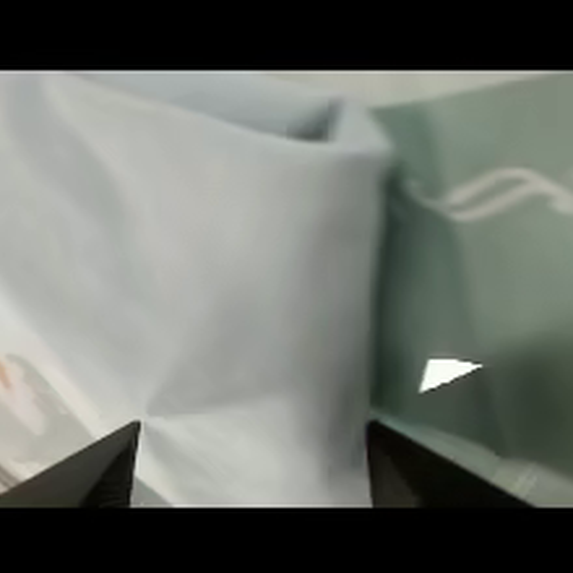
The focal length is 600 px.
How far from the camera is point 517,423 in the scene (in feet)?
0.463

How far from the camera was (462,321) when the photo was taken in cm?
13.9

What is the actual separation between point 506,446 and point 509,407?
12mm

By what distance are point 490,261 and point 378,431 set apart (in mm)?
75

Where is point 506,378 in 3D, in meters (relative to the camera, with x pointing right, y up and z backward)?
(0.050, -0.021, -0.138)

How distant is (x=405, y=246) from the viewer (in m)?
0.140

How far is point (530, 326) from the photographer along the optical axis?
12.8cm

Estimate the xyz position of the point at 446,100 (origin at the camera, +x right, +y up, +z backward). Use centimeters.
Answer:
(3.0, 3.5, -11.8)

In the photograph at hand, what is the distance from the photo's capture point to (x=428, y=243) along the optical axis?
13.5cm

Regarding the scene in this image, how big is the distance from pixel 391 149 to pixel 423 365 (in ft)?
0.182

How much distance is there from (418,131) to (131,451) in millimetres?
123

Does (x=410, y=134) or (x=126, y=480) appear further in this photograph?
(x=126, y=480)

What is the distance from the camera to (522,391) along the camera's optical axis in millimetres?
136

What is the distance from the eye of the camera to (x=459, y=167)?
123mm

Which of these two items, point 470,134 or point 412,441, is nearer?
point 470,134

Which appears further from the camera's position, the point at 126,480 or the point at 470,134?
the point at 126,480

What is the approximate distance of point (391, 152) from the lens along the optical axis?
0.430 feet

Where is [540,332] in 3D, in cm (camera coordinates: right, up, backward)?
(5.2, -1.0, -12.7)

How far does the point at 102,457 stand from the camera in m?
0.157

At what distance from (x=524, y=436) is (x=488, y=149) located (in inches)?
2.66
